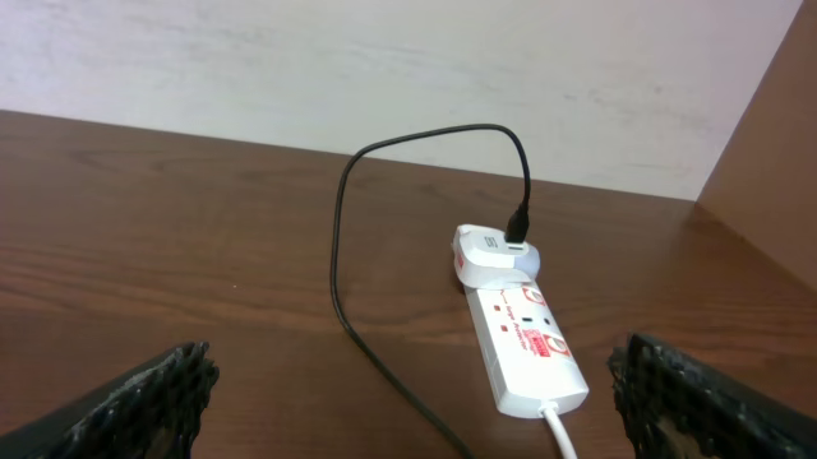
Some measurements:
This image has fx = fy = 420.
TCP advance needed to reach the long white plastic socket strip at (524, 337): 7 in
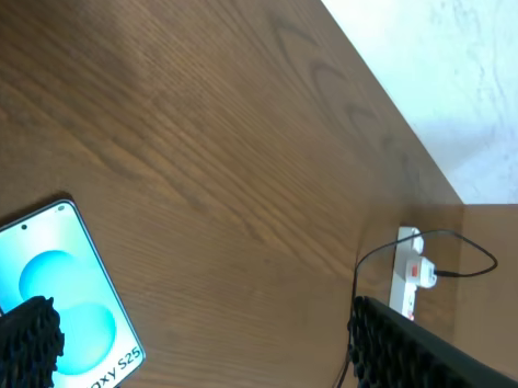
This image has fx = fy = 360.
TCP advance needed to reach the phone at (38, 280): 4 in
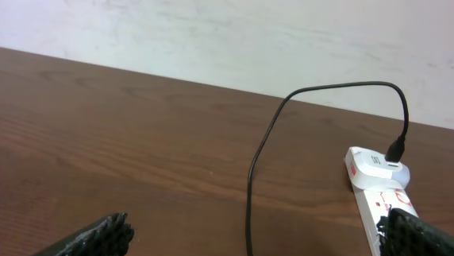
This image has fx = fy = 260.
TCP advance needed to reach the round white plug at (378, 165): 8 in
